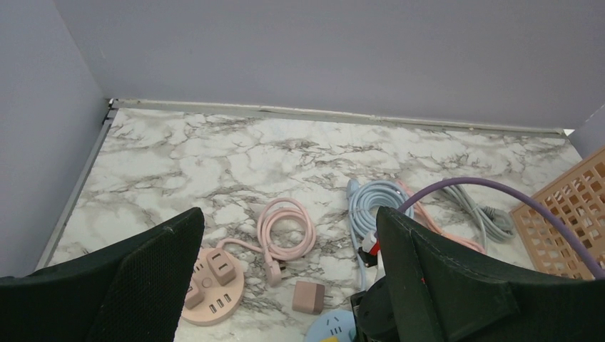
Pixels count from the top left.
Q1. depth of the point at 448,273
Roughly is fine.
A1. 0.08m, roughly.

Q2. depth of the point at 153,196
Roughly is fine.
A2. 0.56m, roughly.

Q3. depth of the point at 327,277
Roughly is fine.
A3. 0.51m, roughly.

Q4. depth of the point at 14,88
Roughly is fine.
A4. 0.45m, roughly.

Q5. depth of the point at 68,311
Roughly is fine.
A5. 0.06m, roughly.

Q6. depth of the point at 375,50
Roughly is fine.
A6. 0.62m, roughly.

Q7. From the camera, how far is the point at 297,274? Roughly is fine.
A7. 0.51m.

